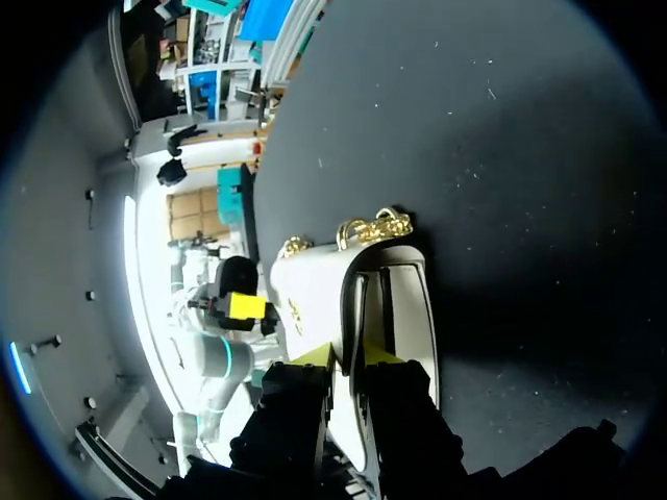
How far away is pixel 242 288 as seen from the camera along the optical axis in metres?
0.31

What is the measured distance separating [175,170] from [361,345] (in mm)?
3206

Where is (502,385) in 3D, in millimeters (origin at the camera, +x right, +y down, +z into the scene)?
(73, 59, 70)

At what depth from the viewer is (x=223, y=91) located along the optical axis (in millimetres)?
2081

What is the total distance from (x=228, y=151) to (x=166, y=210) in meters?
1.30

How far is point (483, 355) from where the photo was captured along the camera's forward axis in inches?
3.19

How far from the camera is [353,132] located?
0.14 meters

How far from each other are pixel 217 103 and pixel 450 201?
11.441 feet

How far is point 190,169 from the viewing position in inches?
89.70

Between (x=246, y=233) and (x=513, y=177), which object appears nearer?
(x=513, y=177)

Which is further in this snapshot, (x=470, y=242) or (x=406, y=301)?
(x=406, y=301)

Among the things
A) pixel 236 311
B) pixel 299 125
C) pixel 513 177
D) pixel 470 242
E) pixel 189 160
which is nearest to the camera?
pixel 513 177

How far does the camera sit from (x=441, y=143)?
0.09m

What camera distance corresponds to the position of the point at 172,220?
2428 millimetres

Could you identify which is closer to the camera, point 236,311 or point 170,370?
point 236,311

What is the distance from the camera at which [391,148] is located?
4.55 inches

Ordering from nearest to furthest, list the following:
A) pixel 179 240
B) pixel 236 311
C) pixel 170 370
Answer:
pixel 236 311
pixel 179 240
pixel 170 370

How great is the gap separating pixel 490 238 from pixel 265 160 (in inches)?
19.99

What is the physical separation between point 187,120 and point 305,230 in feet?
12.34

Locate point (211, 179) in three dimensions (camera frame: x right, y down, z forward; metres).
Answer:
(-1.963, -1.156, 2.647)

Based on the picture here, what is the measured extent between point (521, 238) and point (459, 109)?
2.40 inches

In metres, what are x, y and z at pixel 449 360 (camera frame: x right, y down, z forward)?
(0.056, 0.055, 0.100)

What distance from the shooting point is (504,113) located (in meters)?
0.05
